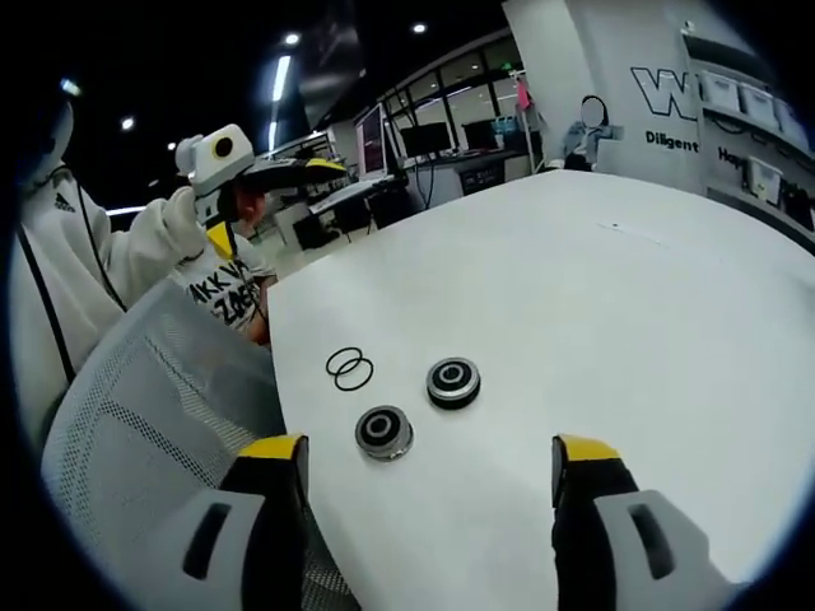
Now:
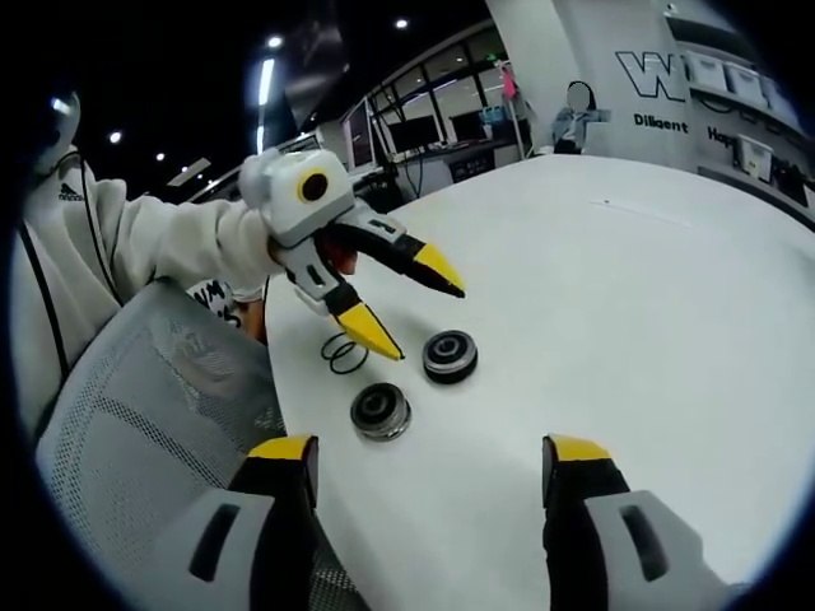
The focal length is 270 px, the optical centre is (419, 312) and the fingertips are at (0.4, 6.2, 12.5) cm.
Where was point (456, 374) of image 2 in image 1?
[459, 401]
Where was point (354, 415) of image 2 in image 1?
[358, 435]
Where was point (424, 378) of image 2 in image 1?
[428, 403]
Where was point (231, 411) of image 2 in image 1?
[233, 418]
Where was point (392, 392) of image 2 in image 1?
[396, 416]
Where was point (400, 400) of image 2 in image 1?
[404, 423]
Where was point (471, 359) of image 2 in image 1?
[474, 387]
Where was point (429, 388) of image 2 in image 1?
[433, 413]
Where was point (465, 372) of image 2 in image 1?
[468, 399]
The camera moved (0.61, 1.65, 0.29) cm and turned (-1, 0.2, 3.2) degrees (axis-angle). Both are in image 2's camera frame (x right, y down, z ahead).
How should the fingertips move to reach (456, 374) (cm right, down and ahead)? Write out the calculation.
In image 1: (459, 401)
Lens distortion: too large to triangulate
Estimated depth: about 19.0 cm
Right of the camera: about 2.7 cm
Down from the camera: about 4.5 cm
From the fingertips = (right, down, depth) - fingertips = (2.7, 4.5, 19.0) - (0.4, 6.2, 12.5) = (2.3, -1.7, 6.5) cm
Would the fingertips close on that exact spot? no
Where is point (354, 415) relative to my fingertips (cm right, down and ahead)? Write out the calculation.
In image 1: (358, 435)
Lens distortion: too large to triangulate
Estimated depth: about 17.8 cm
Right of the camera: about -4.6 cm
Down from the camera: about 7.3 cm
From the fingertips = (right, down, depth) - fingertips = (-4.6, 7.3, 17.8) - (0.4, 6.2, 12.5) = (-5.0, 1.1, 5.3) cm
Would the fingertips close on that exact spot? no
